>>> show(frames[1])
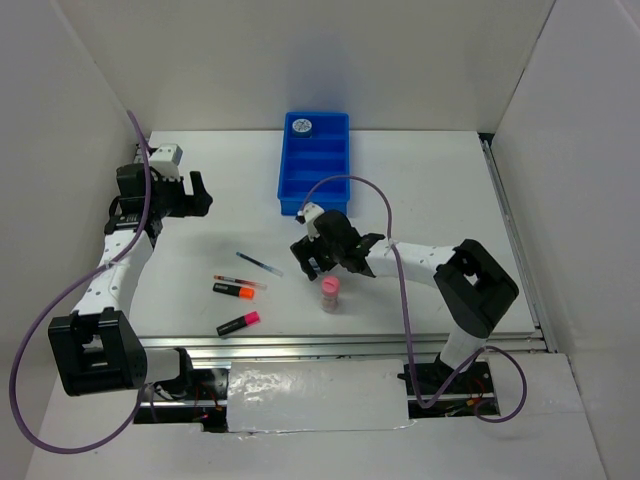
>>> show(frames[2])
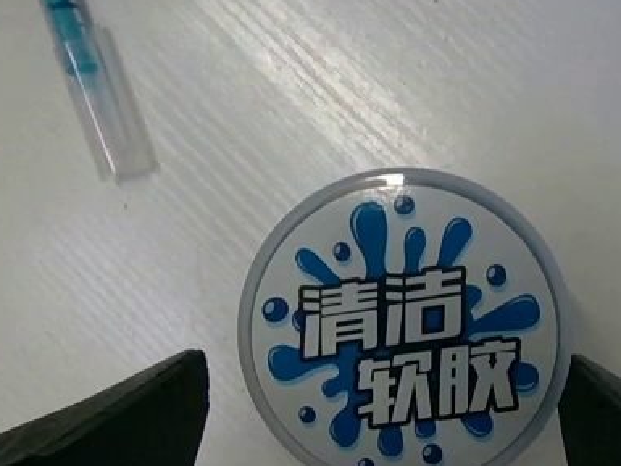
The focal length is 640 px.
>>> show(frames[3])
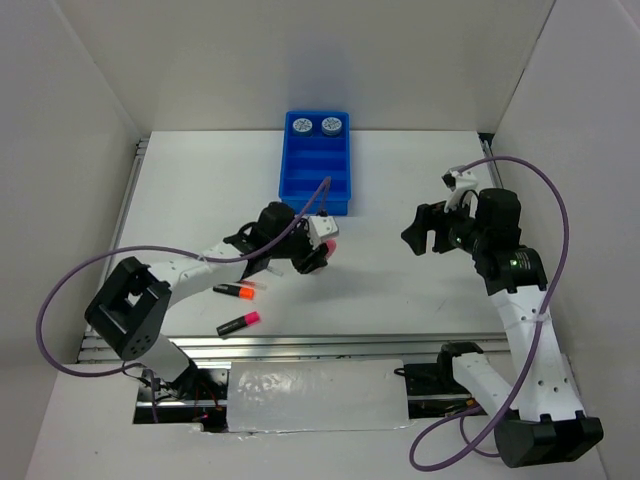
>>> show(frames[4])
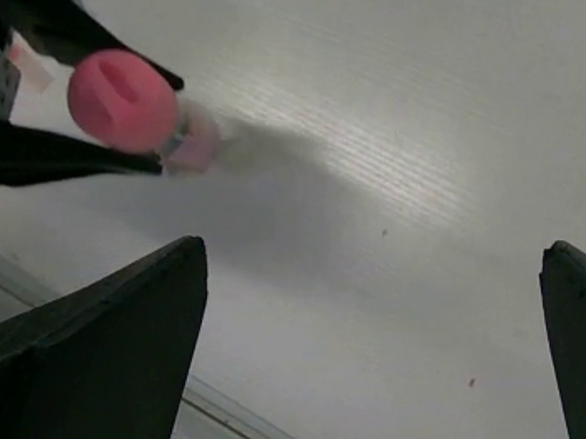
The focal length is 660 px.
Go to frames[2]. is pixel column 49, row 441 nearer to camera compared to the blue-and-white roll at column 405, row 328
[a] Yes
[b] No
a
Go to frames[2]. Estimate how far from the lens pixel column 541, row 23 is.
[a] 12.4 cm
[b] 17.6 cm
b
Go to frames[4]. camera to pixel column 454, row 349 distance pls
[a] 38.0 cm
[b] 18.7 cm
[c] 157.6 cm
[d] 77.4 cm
a
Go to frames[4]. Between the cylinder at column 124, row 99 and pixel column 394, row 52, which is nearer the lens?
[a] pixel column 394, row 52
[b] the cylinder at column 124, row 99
b
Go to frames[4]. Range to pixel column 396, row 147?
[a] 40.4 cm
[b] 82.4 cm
a
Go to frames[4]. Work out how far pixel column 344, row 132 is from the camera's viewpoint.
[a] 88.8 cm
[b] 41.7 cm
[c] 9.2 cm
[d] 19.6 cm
b
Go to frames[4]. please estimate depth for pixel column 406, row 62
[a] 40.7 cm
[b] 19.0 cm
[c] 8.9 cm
a
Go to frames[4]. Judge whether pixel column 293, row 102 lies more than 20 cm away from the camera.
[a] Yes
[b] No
a
